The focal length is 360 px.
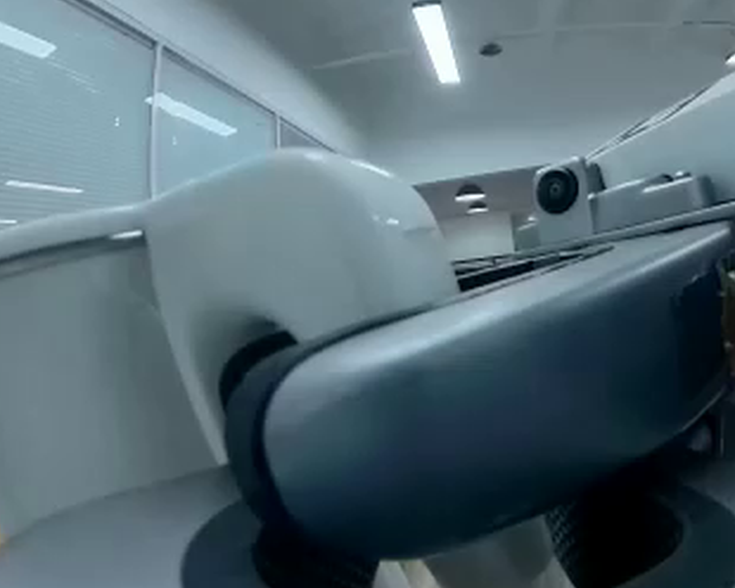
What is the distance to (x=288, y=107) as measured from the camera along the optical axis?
8.576 ft

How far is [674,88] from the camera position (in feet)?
9.20

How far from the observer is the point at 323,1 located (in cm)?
251.5

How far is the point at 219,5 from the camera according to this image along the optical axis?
181.5cm

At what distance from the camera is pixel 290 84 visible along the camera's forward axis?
2654 millimetres

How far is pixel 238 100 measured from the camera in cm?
206.4

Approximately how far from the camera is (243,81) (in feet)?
6.84

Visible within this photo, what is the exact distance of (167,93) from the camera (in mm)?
1542

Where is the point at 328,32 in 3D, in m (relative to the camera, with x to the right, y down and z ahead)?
(-0.479, -2.428, 2.919)

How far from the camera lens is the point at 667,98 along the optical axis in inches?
113.39
